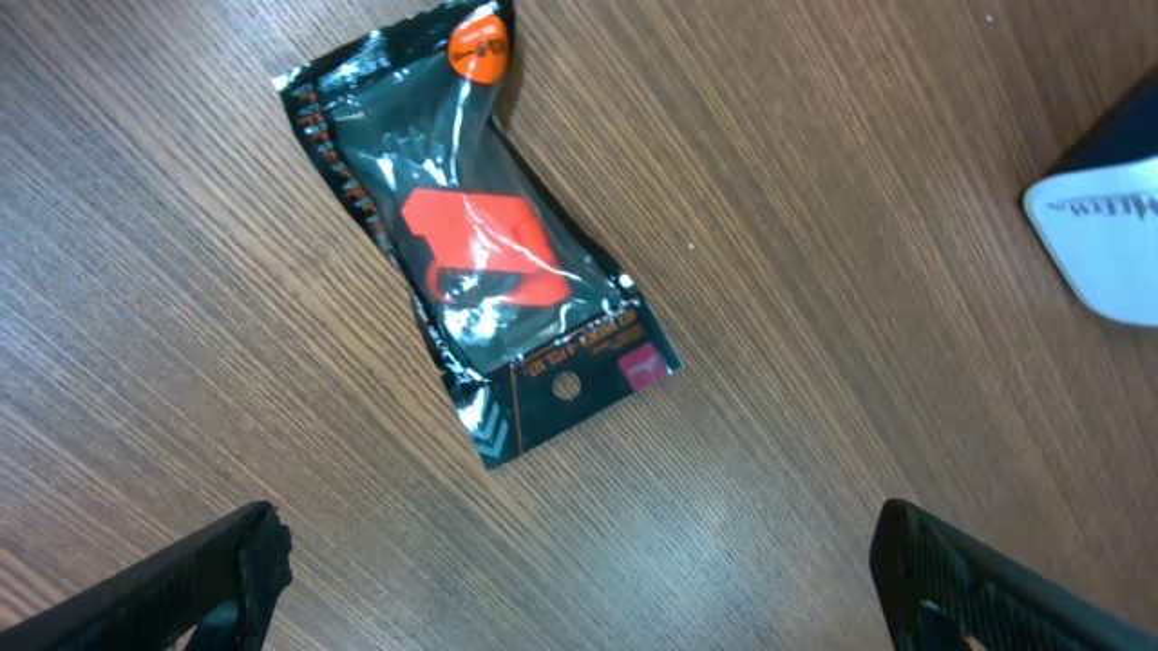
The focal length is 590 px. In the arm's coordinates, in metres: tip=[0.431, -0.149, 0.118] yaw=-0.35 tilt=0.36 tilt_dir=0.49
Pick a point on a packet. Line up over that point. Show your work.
Packet: pixel (549, 344)
Where the gripper would land: (498, 361)
Gap right in the picture ~ 0.018 m
Gap up in the picture ~ 0.007 m
Picture right, in the arm's axes = (cos(yaw), sin(yaw)) = (cos(-0.35), sin(-0.35)) = (0.939, -0.343)
Picture up, in the arm's axes = (-sin(yaw), cos(yaw)) = (0.343, 0.939)
Move = gap right * picture right + gap up * picture up = 0.018 * (0.939, -0.343) + 0.007 * (0.343, 0.939) = (0.019, 0.000) m
New position = tip + move = (0.431, -0.149) + (0.019, 0.000) = (0.450, -0.149) m
Length of the move = sqrt(0.019**2 + 0.000**2) = 0.019 m
Already lined up (within 0.02 m)? 0.019 < 0.02, so yes
